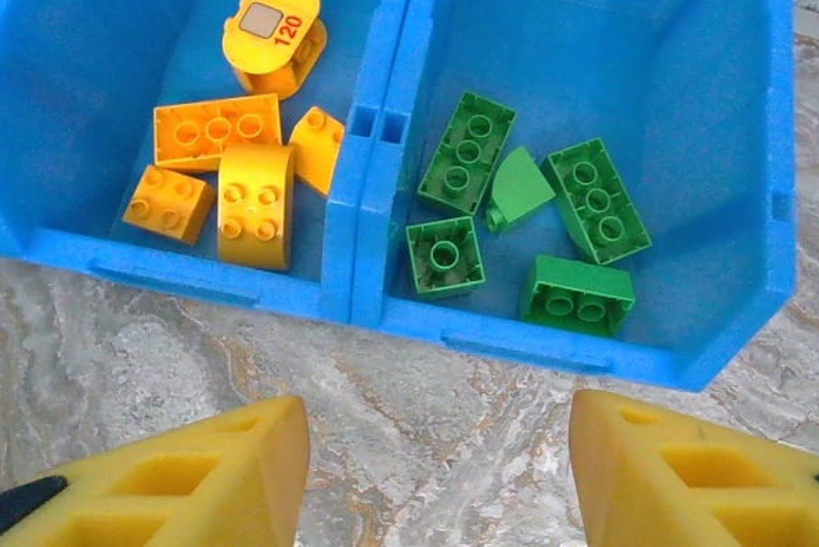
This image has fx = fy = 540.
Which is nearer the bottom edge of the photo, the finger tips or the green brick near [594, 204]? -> The finger tips.
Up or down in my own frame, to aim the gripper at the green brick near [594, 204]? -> Down.
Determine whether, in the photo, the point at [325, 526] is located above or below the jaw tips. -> Below.
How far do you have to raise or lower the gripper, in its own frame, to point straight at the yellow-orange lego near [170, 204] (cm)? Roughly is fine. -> Down: 4 cm.
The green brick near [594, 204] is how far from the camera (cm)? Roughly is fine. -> 29 cm.
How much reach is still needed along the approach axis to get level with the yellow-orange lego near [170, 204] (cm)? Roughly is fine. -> 18 cm.
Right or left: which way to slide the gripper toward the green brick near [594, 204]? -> Right.
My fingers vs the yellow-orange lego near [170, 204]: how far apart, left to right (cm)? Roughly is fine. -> Left: 13 cm.
